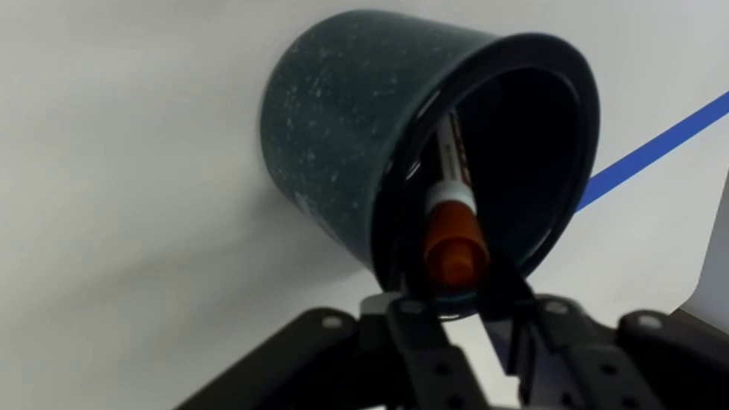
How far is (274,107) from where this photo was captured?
0.213 meters

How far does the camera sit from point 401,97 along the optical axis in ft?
0.537

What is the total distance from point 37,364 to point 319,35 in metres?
0.168

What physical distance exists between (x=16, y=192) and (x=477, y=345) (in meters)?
0.295

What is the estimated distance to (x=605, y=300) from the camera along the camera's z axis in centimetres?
47.0

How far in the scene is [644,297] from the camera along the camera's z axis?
514 mm

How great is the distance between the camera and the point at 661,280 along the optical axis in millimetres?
521

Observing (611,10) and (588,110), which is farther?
(611,10)

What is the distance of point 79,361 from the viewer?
0.219 meters

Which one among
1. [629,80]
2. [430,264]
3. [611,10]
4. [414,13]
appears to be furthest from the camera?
[629,80]

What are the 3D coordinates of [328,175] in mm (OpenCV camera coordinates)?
(-12, -10, 183)

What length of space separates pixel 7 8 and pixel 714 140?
0.496m

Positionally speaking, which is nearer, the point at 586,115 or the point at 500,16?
the point at 586,115

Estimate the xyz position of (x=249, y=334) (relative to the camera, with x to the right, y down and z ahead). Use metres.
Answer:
(-0.056, 0.063, 0.263)

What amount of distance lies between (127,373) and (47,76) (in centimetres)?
12.9

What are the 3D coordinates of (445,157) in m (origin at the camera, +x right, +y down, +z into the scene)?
(0.028, -0.016, 0.191)

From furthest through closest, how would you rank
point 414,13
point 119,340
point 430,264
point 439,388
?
point 414,13 → point 119,340 → point 430,264 → point 439,388

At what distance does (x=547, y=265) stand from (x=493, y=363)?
0.266 feet

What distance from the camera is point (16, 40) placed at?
0.166 meters

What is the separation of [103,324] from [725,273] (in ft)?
3.887

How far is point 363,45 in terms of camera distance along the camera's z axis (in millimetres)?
194

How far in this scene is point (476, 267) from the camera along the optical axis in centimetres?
16.6

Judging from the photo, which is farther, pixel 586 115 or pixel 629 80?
pixel 629 80
